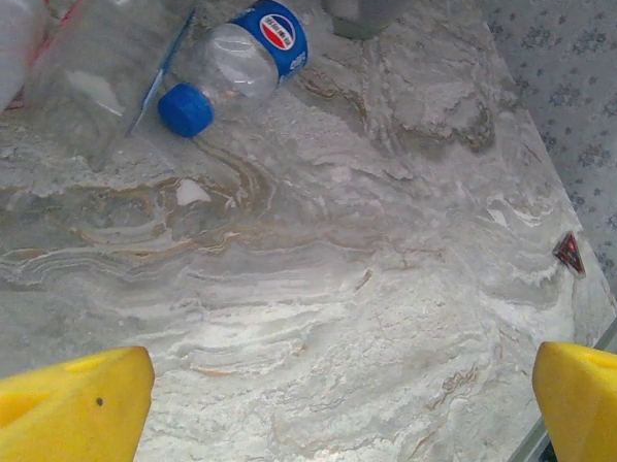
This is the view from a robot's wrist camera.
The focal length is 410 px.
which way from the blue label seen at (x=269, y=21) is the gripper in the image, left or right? right
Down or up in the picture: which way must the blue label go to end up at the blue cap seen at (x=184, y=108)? down
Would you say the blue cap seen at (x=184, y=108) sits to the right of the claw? no
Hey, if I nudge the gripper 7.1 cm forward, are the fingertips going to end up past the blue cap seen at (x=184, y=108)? no
